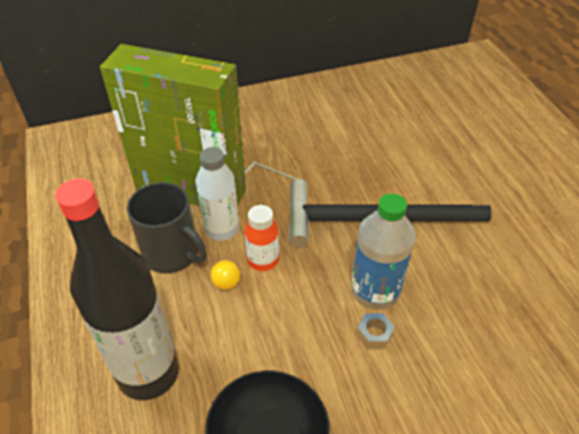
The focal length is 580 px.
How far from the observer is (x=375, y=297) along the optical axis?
0.71 m

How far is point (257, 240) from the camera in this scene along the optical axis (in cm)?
72.7

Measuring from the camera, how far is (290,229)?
79.9 cm

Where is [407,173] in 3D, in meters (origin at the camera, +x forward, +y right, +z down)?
(0.901, 0.182, -0.065)

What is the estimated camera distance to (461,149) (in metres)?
0.94

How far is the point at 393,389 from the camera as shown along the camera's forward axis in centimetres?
65.8

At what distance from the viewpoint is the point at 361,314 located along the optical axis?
728 mm

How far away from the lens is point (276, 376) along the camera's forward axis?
63.2 cm

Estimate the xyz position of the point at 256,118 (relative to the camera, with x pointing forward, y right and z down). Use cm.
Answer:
(99.5, -5.7, -16.7)

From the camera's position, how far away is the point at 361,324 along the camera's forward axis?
69.4 cm

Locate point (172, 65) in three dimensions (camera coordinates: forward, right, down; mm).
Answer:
(717, -144, -185)

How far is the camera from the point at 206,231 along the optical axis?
2.662 ft
